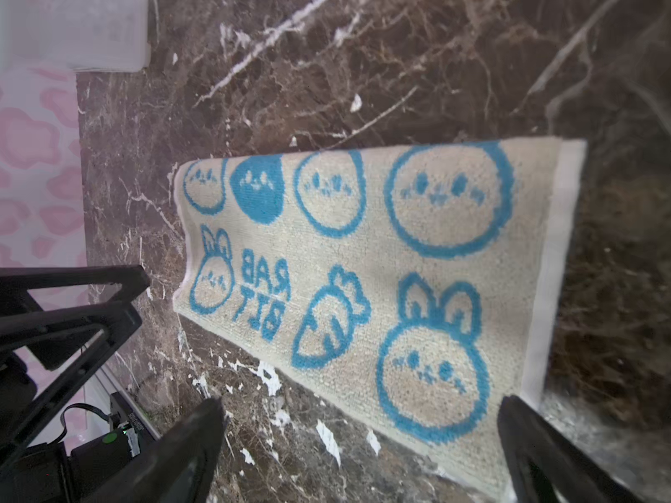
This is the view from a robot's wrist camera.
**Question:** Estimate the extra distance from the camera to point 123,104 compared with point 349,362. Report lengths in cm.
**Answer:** approx. 23.0cm

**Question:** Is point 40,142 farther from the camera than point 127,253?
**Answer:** yes

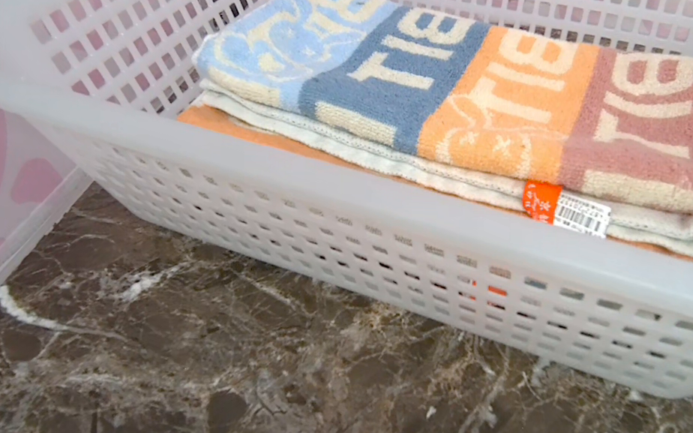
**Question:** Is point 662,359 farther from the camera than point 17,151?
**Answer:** no

